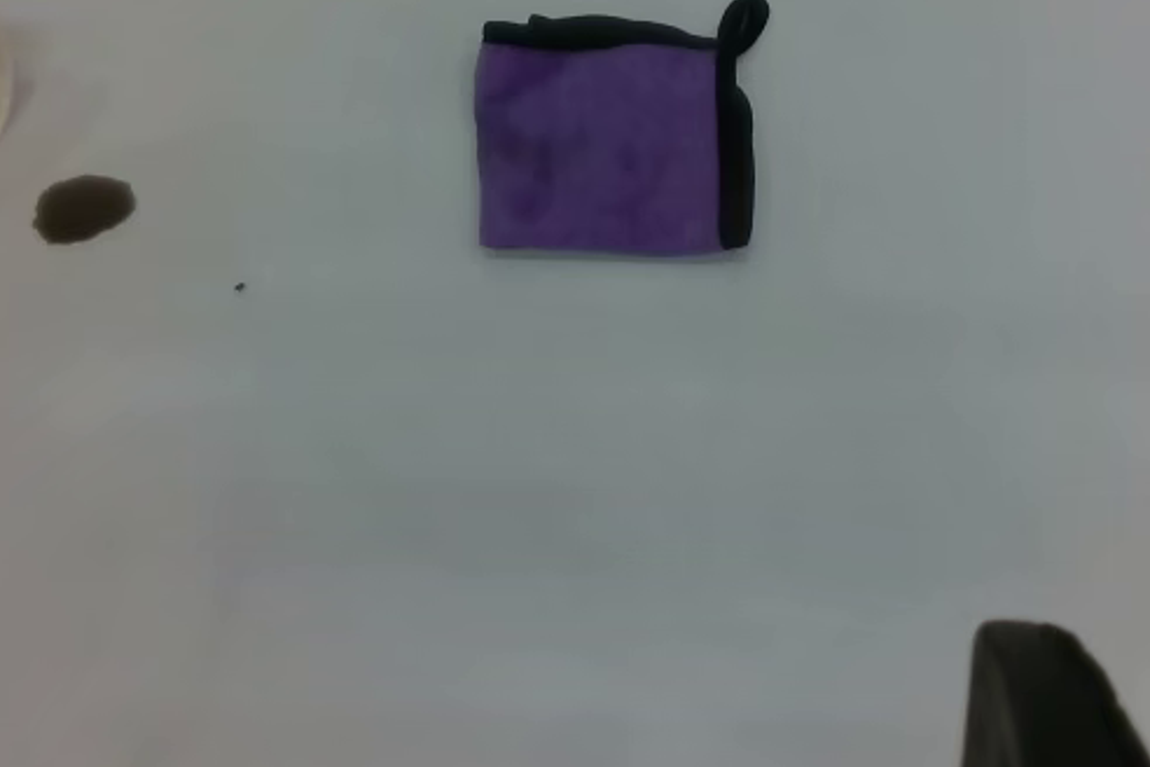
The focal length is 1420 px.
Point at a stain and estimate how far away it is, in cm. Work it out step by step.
Pixel: (85, 209)
Edge pixels: (36, 210), (134, 210)
Size in pixels = 134 − 36 = 98 px
True size ≈ 4.2 cm
Depth = focal length × true size ÷ size in pixels = 1420 × 4.2 ÷ 98 = 60.9 cm
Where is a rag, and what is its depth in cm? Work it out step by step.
Pixel: (608, 143)
Edge pixels: (475, 122), (751, 122)
Size in pixels = 751 − 475 = 276 px
True size ≈ 11.8 cm
Depth = focal length × true size ÷ size in pixels = 1420 × 11.8 ÷ 276 = 60.7 cm
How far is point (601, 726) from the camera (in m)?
0.479
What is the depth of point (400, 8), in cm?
65.3
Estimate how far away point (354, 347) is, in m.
0.562
